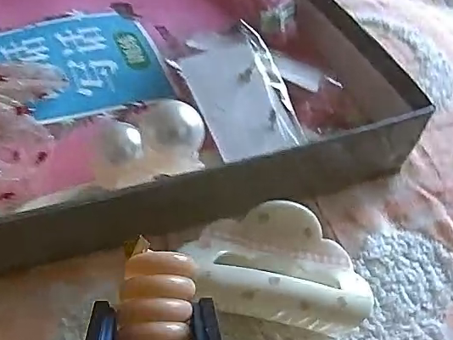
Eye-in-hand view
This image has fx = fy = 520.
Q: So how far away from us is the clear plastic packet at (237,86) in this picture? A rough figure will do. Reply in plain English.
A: Maybe 23 cm.
